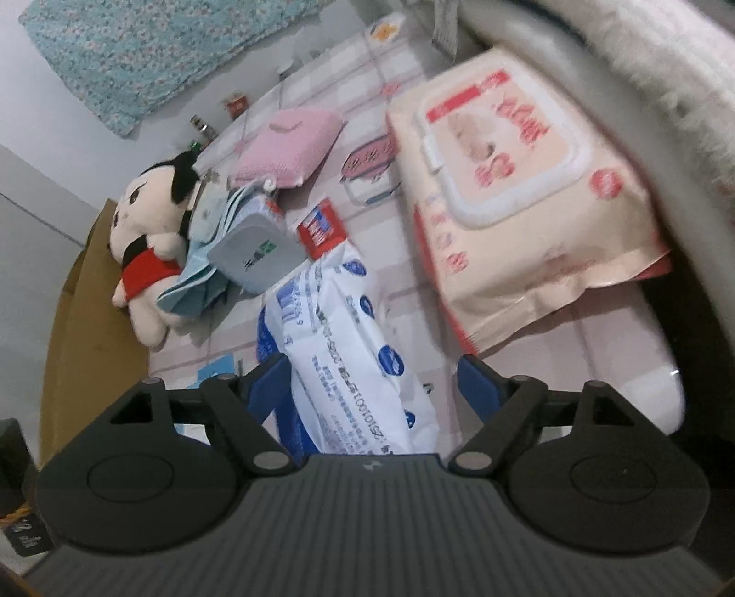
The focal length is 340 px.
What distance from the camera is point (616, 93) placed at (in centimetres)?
11.2

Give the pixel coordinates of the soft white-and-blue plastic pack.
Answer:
(348,348)

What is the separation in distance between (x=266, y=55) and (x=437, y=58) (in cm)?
147.8

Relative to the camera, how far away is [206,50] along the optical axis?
122.0cm

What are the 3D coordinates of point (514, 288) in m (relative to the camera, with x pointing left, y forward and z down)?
(-0.064, 0.148, 0.003)

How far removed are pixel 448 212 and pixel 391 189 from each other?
10.5 cm

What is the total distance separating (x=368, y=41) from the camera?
0.37 metres

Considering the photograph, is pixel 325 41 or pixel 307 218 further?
pixel 325 41

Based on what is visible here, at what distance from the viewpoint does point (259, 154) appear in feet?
0.99

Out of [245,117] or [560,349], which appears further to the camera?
[245,117]

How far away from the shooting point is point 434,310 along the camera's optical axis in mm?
201

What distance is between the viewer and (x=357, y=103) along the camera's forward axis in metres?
0.34

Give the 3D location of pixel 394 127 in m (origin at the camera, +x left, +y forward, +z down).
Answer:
(-0.014, 0.221, -0.107)

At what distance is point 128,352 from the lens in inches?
13.40

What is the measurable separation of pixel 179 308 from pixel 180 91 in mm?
1623

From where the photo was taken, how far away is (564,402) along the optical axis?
7.9cm

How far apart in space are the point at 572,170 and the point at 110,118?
203.6cm

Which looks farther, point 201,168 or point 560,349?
point 201,168
